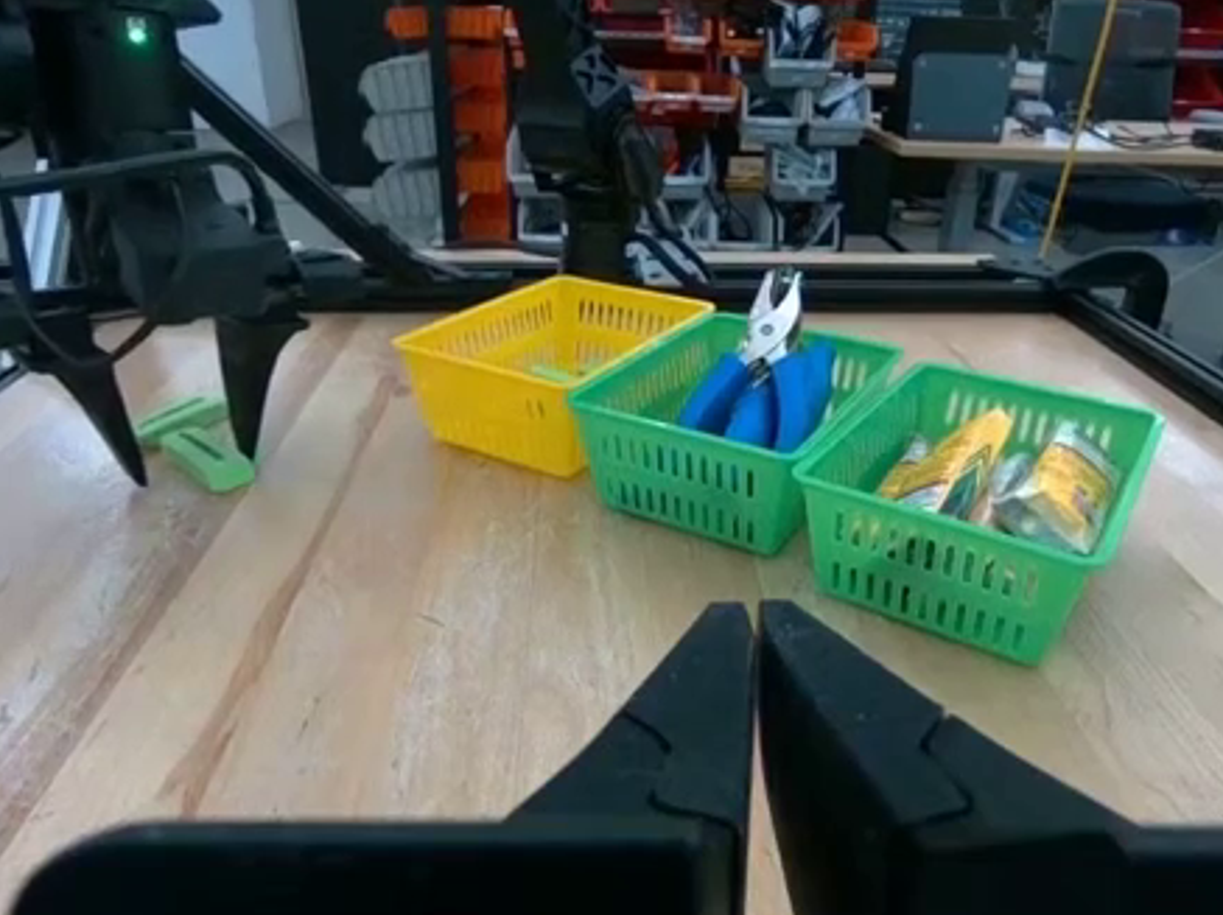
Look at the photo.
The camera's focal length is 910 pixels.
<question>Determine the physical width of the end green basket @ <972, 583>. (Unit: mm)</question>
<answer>115 mm</answer>
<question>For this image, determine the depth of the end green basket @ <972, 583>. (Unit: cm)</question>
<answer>32.2 cm</answer>
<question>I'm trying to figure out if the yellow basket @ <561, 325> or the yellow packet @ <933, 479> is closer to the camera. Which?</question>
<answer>the yellow packet</answer>
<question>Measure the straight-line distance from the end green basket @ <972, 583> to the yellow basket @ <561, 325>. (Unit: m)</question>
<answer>0.330 m</answer>
